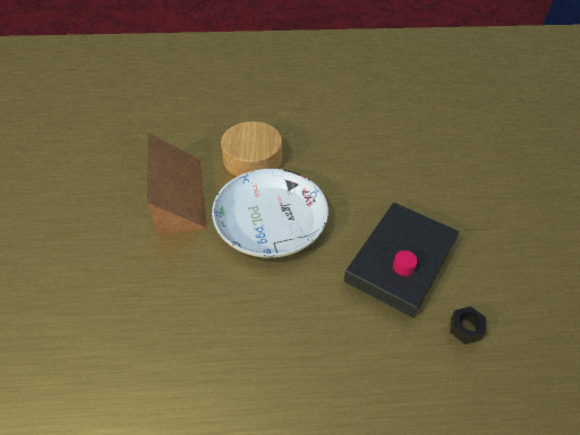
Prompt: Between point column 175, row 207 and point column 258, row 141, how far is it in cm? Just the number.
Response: 9.2

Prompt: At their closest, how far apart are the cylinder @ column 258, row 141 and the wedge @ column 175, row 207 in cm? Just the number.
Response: 1.9

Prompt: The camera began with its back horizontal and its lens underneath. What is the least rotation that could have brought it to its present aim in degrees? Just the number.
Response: 41

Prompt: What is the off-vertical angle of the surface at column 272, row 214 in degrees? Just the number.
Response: 90

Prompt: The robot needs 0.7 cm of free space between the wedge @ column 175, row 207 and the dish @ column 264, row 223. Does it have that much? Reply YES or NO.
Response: YES

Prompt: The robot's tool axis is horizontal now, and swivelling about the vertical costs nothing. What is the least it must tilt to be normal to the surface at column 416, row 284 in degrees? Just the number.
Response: 90

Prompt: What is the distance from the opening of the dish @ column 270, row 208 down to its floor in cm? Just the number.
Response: 1.1

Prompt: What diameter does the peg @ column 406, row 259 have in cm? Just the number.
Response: 1.4

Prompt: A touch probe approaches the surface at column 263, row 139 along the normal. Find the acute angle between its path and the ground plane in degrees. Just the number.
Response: 90

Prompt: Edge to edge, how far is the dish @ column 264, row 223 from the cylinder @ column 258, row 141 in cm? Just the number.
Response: 0.4

